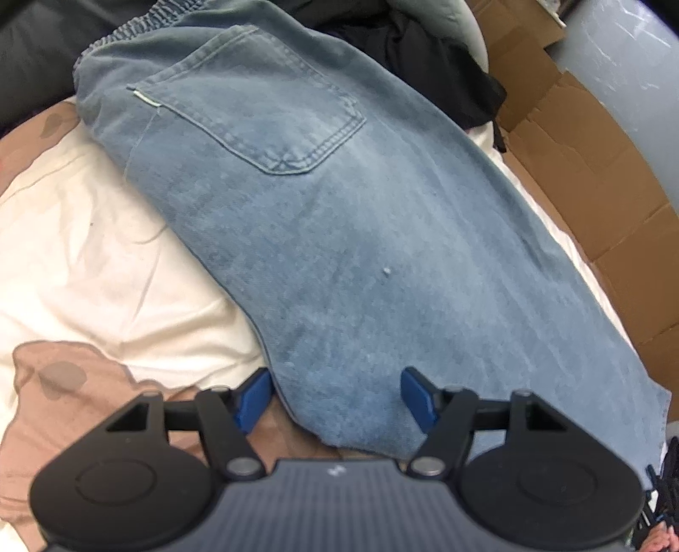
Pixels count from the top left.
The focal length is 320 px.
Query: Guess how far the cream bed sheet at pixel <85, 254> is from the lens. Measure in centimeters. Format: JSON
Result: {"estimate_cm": 13.5}
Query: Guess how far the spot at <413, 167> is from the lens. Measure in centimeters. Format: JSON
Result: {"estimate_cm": 23.1}
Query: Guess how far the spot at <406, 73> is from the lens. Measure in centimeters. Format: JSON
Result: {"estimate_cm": 24.9}
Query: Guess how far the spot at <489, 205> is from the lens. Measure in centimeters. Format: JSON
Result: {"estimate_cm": 25.7}
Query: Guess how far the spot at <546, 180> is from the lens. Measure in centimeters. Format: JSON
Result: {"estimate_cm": 50.5}
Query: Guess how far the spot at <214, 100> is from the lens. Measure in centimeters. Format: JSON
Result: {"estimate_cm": 17.6}
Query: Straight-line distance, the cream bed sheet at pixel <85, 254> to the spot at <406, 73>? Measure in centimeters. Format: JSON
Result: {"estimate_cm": 31.7}
